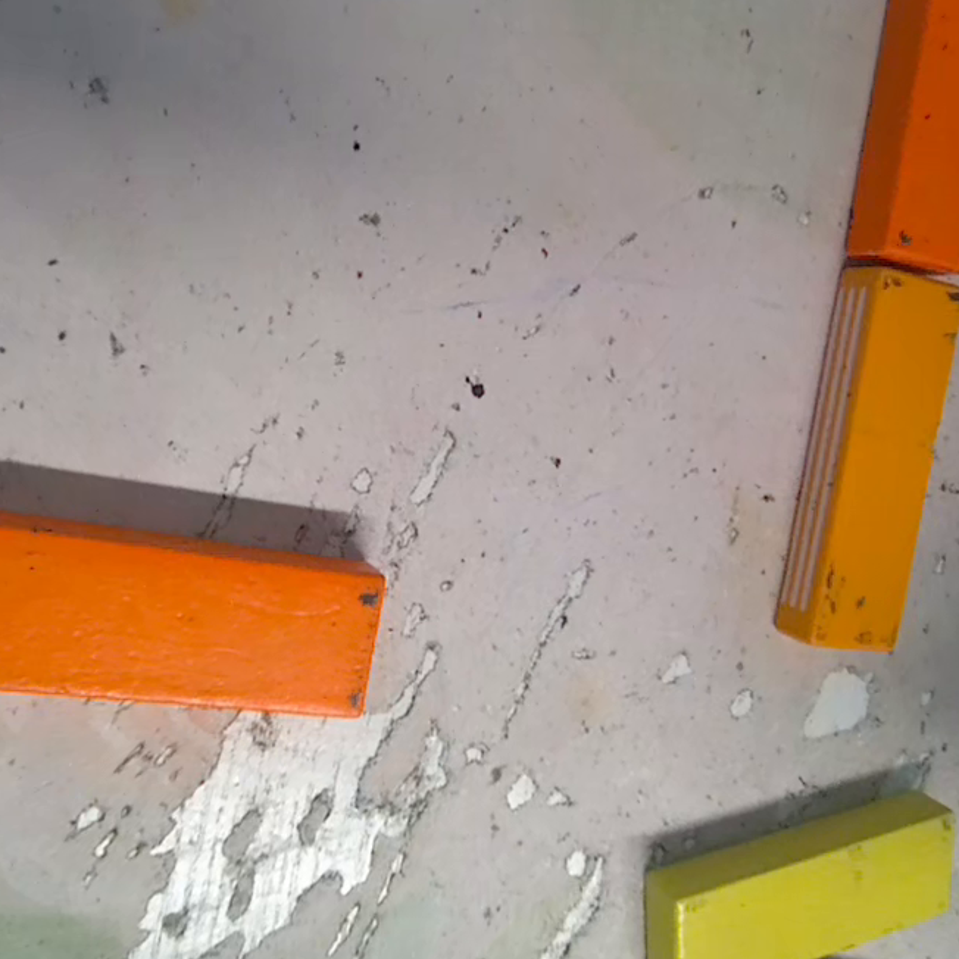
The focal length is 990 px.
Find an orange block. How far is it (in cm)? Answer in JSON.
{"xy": [78, 609], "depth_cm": 18.0}
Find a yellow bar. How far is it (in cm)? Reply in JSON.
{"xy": [822, 886], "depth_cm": 25.5}
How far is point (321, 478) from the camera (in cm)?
20.6
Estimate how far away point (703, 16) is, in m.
0.221
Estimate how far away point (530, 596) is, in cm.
22.8
